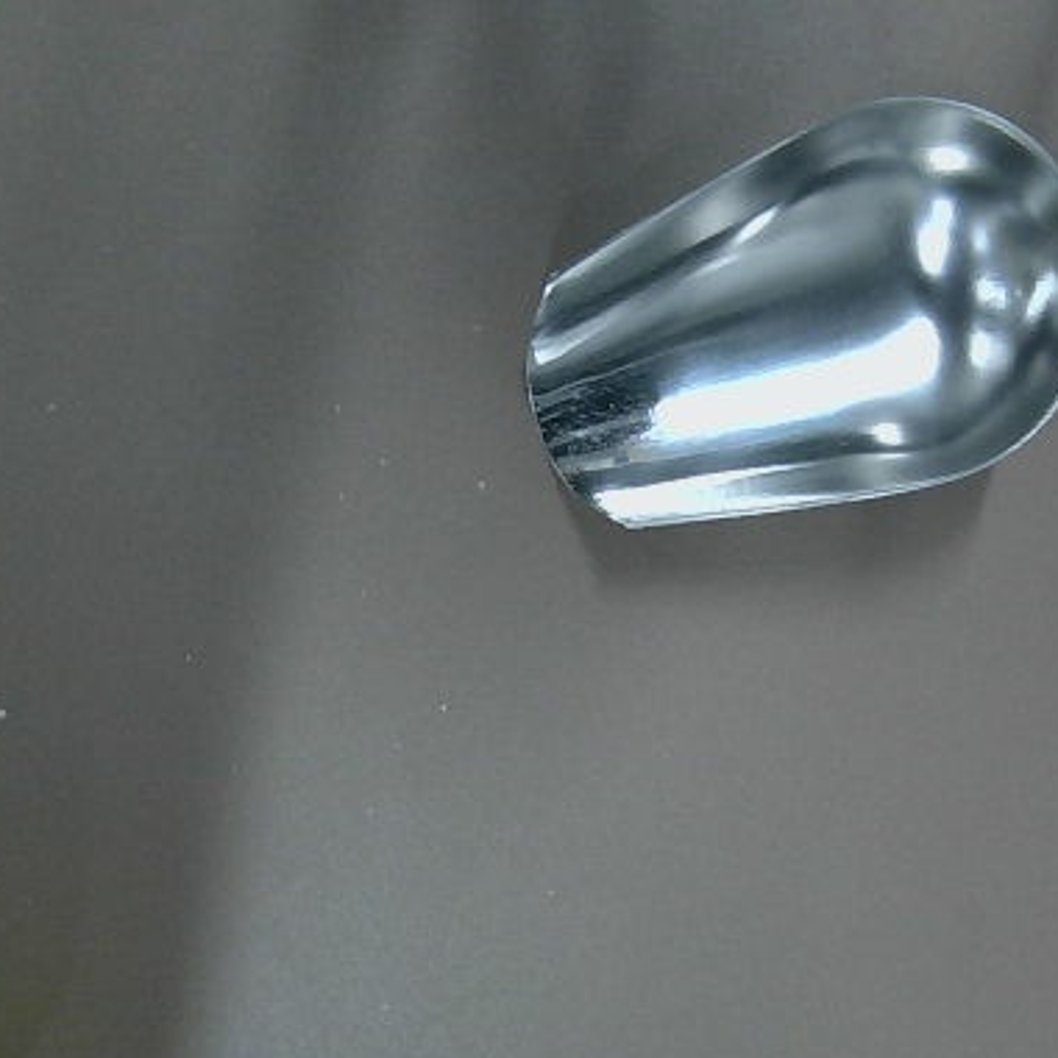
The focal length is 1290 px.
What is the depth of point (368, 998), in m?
0.36
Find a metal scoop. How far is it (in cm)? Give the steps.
Location: (847, 321)
Opposite edges: (900, 100), (1055, 409)
Span in the image = √((1055 − 900)² + (409 − 100)²) = 346 px
Actual span ≈ 8.7 cm
Depth = focal length × actual span ÷ span in the image = 1290 × 8.7 ÷ 346 = 32.4 cm
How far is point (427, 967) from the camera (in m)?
0.36
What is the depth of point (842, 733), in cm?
37.5
